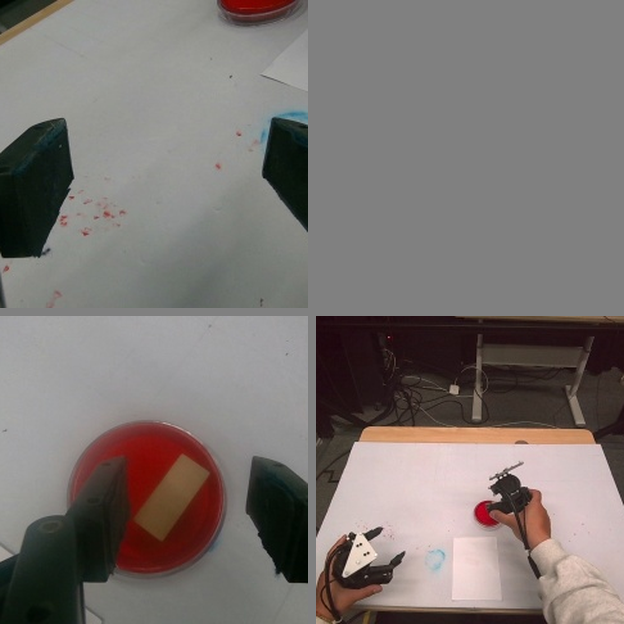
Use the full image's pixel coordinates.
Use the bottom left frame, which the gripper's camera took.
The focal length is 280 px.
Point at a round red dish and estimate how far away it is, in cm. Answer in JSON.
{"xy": [148, 500], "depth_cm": 13.7}
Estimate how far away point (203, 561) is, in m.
0.145
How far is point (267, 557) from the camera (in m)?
0.147
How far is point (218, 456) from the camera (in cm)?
16.0
